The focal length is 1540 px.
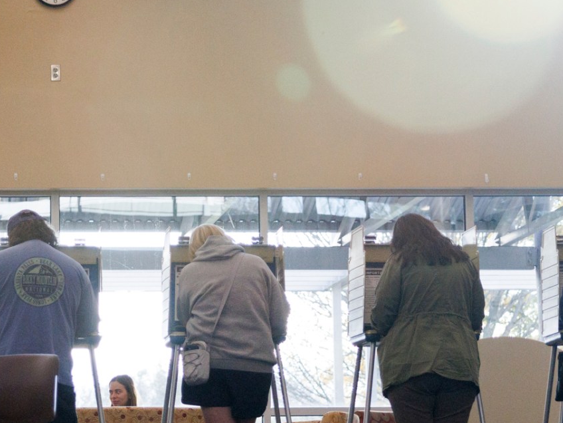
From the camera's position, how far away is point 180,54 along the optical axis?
9286 millimetres

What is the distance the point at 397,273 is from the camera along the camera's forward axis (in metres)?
6.31

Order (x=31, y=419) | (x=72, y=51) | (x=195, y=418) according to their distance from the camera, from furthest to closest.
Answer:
(x=72, y=51)
(x=195, y=418)
(x=31, y=419)

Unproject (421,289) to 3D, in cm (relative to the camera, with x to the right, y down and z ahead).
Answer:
(57, 31, 626)

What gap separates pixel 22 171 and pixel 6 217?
1.27 ft

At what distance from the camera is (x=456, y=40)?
9546 mm

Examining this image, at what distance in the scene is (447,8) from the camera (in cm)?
961

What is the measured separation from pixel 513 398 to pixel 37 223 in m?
2.99

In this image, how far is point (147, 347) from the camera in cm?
935

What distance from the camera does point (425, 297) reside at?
6232mm

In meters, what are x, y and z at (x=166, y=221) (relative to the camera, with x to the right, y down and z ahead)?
(-0.71, 0.06, 9.37)

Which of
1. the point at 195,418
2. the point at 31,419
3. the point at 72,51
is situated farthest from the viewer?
the point at 72,51

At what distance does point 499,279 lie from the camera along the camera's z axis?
31.2 feet

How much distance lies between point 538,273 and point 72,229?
2788 millimetres

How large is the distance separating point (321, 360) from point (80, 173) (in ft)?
6.07

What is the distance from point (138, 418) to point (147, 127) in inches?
83.7

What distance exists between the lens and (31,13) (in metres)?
9.22

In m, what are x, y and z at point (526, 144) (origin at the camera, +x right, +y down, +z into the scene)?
(1.50, -0.41, 9.47)

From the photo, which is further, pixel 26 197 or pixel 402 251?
pixel 26 197

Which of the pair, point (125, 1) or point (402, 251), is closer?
point (402, 251)

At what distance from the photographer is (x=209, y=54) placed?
9309 millimetres

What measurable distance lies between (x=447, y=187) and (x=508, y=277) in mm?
679

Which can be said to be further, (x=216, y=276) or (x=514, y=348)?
(x=514, y=348)
